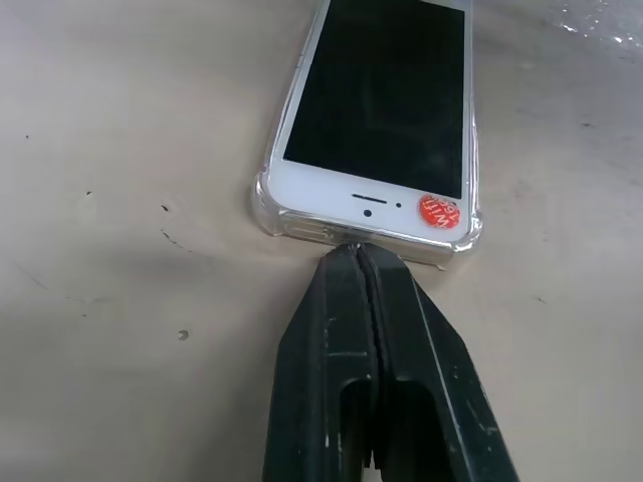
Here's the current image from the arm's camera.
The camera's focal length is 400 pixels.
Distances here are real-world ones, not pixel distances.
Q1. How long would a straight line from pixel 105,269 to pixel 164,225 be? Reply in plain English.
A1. The vector from pixel 105,269 to pixel 164,225 has a length of 18 millimeters.

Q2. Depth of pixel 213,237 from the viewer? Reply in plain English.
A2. The estimated depth of pixel 213,237 from the camera is 102 millimeters.

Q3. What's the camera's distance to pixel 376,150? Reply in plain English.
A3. Relative to the camera, pixel 376,150 sits at a depth of 114 millimeters.

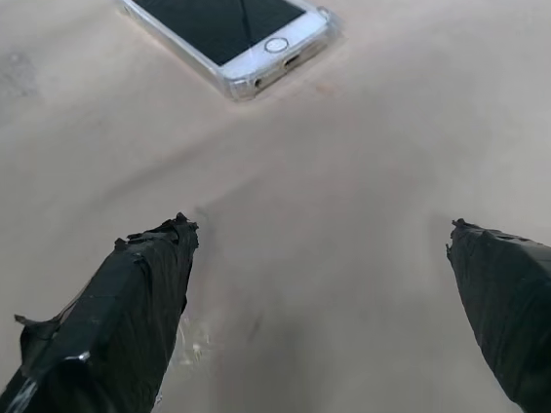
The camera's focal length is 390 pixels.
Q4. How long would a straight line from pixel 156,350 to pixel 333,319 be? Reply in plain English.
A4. The vector from pixel 156,350 to pixel 333,319 has a length of 50 millimeters.

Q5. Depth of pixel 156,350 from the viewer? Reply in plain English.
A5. The estimated depth of pixel 156,350 from the camera is 73 millimeters.

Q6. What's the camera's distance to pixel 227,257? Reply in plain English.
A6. Relative to the camera, pixel 227,257 sits at a depth of 120 millimeters.

